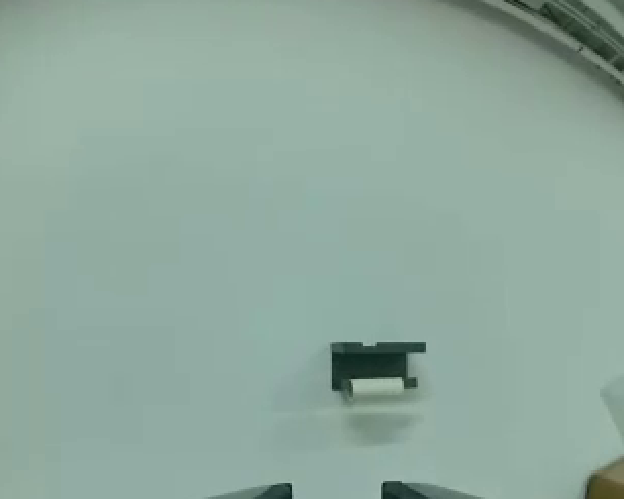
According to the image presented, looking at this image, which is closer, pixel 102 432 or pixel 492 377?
pixel 102 432

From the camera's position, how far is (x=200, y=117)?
736mm

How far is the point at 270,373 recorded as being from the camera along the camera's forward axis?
1.886 ft

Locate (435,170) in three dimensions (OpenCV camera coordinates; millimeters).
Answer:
(324, -225, 808)

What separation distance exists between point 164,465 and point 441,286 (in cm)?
73.6

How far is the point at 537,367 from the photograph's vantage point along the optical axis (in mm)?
691

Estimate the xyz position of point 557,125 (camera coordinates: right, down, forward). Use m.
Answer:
(0.954, -0.563, 1.039)

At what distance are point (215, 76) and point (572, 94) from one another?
4.963ft

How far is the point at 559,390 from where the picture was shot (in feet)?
2.251

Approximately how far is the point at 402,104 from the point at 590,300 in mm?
886

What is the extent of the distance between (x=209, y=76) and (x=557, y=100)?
4.424 ft

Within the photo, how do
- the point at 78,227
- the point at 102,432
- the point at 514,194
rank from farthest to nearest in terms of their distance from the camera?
1. the point at 514,194
2. the point at 78,227
3. the point at 102,432

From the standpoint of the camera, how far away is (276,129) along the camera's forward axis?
0.756m

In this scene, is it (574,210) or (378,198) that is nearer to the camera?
(378,198)

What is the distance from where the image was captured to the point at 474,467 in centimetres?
57.4

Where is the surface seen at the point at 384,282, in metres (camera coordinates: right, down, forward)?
(0.162, 0.070, 0.679)

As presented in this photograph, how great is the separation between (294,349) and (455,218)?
532 millimetres

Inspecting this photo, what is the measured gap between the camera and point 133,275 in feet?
1.946

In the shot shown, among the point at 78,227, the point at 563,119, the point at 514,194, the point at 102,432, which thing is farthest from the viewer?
the point at 563,119

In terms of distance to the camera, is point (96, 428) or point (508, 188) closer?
point (96, 428)

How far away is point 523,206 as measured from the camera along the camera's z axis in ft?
2.776

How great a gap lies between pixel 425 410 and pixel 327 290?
360mm

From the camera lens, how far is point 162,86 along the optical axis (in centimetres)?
75.2
